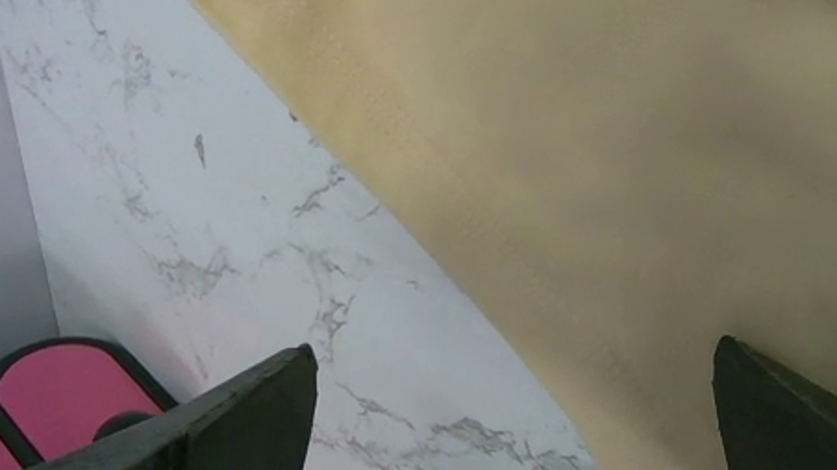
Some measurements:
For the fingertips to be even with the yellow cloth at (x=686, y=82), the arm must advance 1.3 inches.
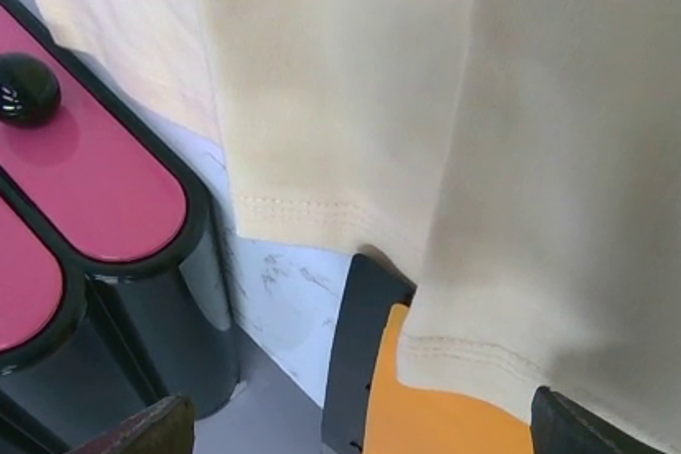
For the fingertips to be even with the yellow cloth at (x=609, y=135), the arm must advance 0.4 inches.
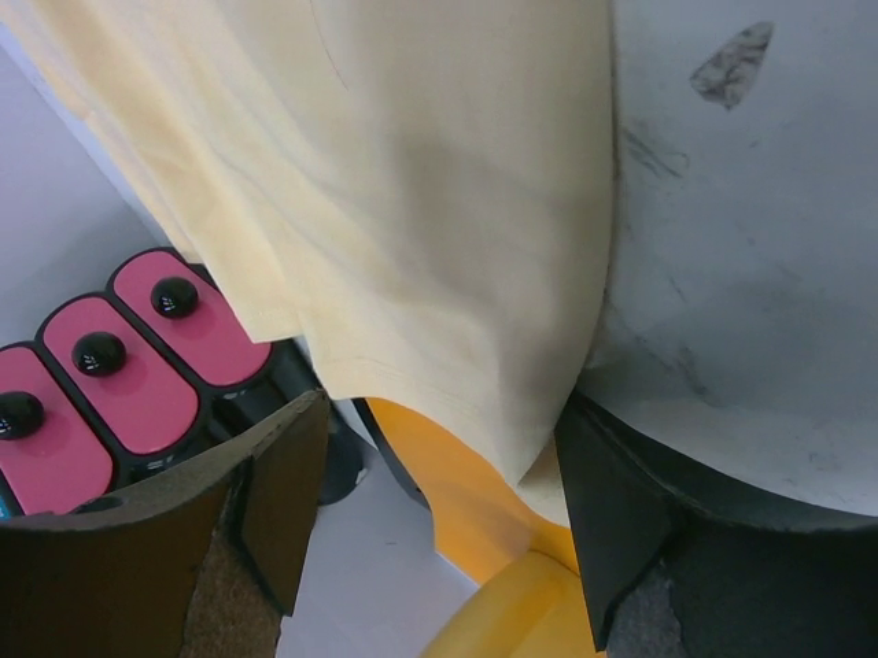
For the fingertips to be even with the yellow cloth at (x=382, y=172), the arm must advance 0.8 inches.
